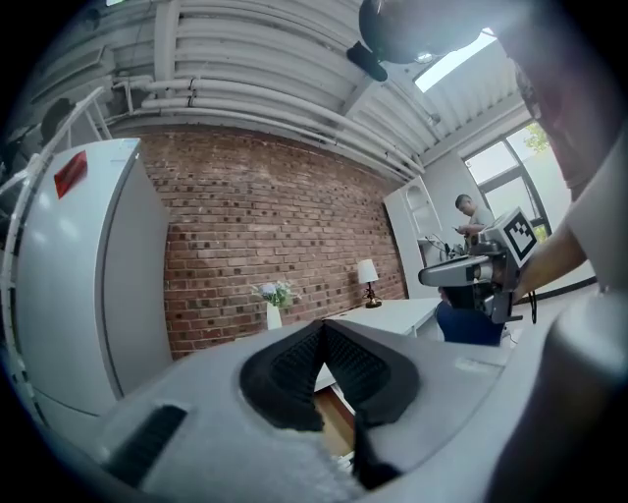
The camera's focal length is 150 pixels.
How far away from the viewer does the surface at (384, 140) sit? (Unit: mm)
It's 1500 millimetres away.
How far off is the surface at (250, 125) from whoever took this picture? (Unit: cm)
It's 113.2 centimetres away.
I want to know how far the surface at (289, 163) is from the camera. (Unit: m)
The camera is 1.276 metres from the surface at (289, 163).
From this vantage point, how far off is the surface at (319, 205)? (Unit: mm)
About 1302 millimetres from the camera.
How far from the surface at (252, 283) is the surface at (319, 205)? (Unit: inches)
Roughly 33.7 inches.
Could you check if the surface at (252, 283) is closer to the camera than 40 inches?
Yep.
